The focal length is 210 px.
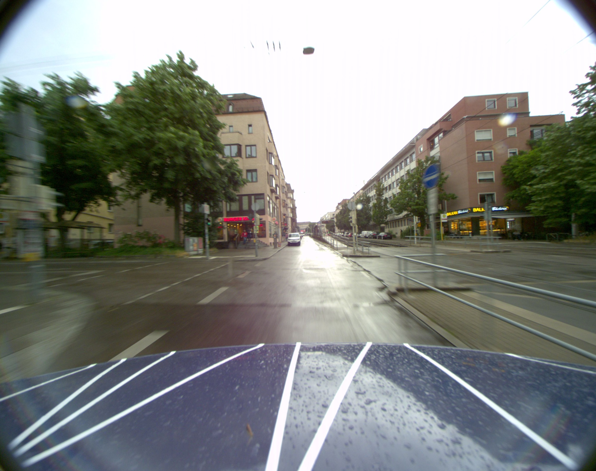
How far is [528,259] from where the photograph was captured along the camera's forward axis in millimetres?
10247

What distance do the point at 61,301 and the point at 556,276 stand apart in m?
15.1

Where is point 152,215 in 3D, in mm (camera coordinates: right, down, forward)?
(-17287, -2616, 24610)

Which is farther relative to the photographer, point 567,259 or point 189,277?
point 567,259

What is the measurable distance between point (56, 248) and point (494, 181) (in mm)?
47429

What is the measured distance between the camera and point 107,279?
860cm

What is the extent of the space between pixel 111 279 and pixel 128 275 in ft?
2.65

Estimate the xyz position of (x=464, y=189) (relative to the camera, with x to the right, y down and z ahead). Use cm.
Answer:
(2231, -655, 2827)

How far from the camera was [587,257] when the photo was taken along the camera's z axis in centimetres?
1048

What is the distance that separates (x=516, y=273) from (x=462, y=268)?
159 cm

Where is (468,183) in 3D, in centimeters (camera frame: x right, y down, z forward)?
(2228, -708, 2746)

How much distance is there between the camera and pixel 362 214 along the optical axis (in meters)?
60.9

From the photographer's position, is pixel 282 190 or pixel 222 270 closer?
pixel 222 270

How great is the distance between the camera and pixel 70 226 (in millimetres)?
15621

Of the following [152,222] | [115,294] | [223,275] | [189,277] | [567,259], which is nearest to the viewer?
[115,294]

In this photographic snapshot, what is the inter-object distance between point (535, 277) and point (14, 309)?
48.8 ft

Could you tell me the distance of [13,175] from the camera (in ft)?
15.9

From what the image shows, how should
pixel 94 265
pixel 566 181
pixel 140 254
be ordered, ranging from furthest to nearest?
1. pixel 566 181
2. pixel 140 254
3. pixel 94 265

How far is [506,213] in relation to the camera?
84.8 feet

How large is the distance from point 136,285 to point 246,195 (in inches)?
833

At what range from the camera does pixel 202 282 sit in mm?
7640

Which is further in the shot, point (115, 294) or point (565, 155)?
point (565, 155)

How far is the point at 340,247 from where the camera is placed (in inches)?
873
